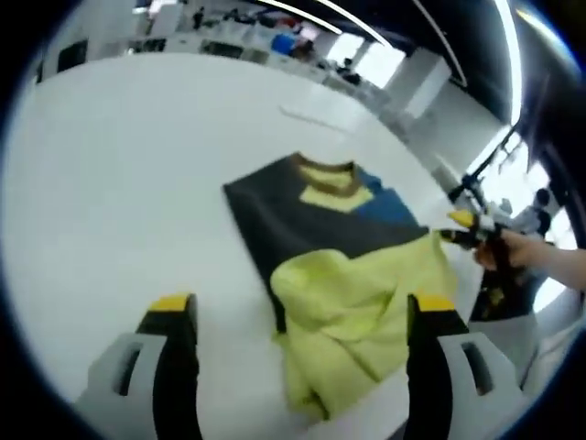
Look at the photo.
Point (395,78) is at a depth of 126in.
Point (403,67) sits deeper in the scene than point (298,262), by 110in.
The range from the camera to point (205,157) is 8in.
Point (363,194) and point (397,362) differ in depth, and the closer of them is point (397,362).
